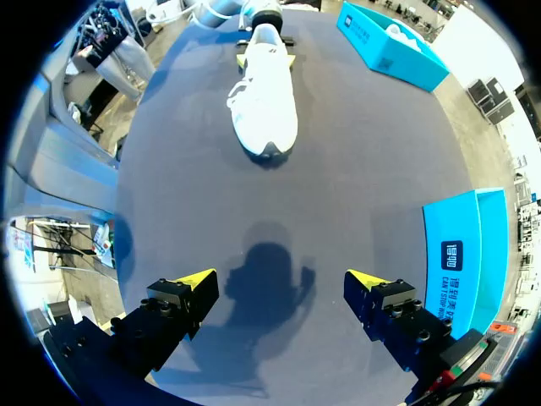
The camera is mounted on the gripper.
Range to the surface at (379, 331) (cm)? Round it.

6cm

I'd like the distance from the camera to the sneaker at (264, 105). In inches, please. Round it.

9in

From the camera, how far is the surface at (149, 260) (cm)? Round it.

24cm

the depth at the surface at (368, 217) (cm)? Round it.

28cm

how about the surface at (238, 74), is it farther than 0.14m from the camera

yes

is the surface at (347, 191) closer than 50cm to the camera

yes

